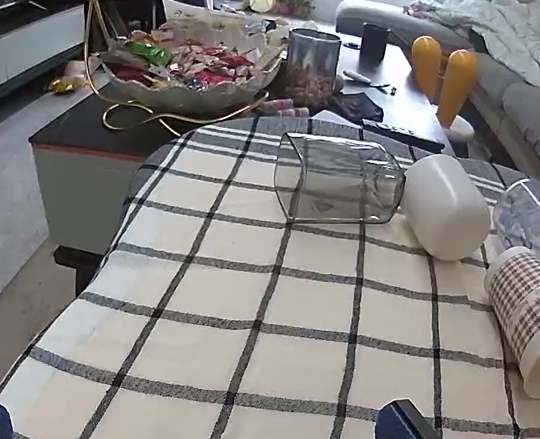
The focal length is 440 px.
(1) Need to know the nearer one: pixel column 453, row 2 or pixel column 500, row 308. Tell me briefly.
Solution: Pixel column 500, row 308, by the look of it.
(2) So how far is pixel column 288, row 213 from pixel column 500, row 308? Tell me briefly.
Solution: Somewhere around 18 cm.
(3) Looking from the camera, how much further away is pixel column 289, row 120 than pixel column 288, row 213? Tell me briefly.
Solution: Something like 16 cm.
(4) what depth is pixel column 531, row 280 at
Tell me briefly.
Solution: 26 cm from the camera.
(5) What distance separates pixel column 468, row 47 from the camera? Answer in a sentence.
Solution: Pixel column 468, row 47 sits about 215 cm away.
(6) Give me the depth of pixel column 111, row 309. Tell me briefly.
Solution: 25 cm.
